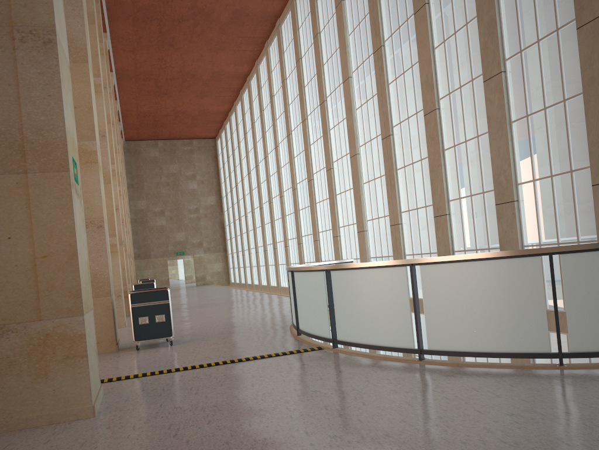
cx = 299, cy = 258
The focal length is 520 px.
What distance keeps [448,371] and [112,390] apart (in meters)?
5.67

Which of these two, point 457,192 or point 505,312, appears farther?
point 457,192

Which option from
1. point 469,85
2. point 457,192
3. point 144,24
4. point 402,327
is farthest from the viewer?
point 144,24

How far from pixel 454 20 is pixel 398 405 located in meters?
13.6

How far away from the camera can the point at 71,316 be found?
735 centimetres

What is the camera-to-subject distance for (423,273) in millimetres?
8742

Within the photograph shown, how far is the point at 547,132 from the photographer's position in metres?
12.8

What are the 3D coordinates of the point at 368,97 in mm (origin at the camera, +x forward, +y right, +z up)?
(22109, 2961, 6884)

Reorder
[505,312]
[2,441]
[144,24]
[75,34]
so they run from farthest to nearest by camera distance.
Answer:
[144,24]
[75,34]
[505,312]
[2,441]

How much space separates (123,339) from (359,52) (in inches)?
609

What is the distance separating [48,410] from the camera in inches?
285

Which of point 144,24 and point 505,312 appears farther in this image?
point 144,24

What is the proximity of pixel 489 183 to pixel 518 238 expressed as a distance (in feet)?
6.73

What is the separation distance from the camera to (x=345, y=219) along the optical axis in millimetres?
25871

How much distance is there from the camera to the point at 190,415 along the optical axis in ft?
22.9

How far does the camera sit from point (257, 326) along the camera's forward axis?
53.3 ft

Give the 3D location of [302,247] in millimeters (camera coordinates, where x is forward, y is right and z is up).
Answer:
(32961, 168, 727)

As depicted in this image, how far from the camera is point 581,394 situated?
6.24m

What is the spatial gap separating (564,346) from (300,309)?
21.9 feet

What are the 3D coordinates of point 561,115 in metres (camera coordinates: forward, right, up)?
(12.36, 6.26, 3.41)

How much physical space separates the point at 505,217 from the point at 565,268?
7.20m

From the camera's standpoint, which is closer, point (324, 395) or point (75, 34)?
point (324, 395)

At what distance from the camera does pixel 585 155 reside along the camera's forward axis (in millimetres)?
11825
